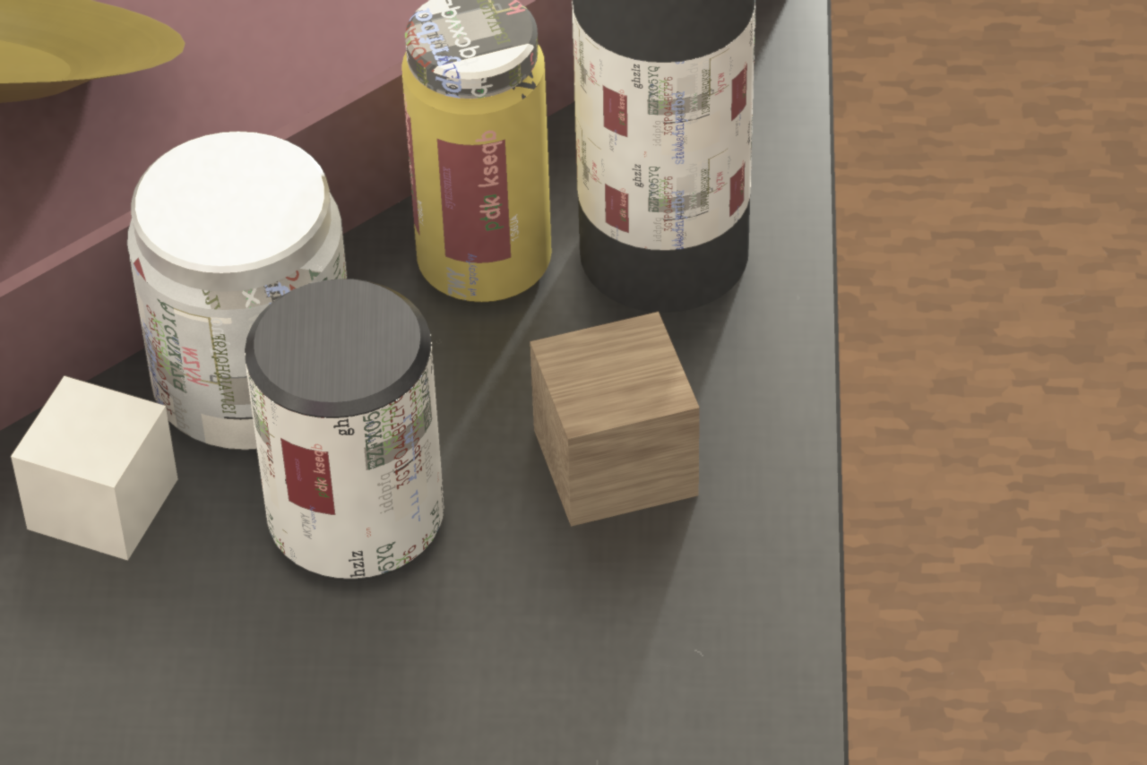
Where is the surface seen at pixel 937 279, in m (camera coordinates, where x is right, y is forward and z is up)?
(0.298, 2.778, 0.084)

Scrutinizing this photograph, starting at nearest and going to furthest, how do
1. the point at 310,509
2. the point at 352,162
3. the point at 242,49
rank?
1. the point at 310,509
2. the point at 352,162
3. the point at 242,49

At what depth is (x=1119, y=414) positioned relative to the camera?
2677 mm

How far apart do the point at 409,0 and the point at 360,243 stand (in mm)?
160

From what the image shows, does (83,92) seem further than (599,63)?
Yes

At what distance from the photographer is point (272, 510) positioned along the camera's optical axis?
139.2 centimetres

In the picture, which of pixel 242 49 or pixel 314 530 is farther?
pixel 242 49

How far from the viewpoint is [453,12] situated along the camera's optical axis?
1.43 metres

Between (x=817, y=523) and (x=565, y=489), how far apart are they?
0.11 m

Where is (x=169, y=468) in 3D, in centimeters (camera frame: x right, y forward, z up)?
(-17.0, 143.0, -3.6)

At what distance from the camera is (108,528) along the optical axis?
55.17 inches

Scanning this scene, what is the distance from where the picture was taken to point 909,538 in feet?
8.52

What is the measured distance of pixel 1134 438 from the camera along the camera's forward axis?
266.0 centimetres

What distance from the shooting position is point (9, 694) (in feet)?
4.49

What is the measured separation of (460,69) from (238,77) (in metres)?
0.23

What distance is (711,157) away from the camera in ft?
4.71

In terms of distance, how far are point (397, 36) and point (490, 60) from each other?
22.1 centimetres
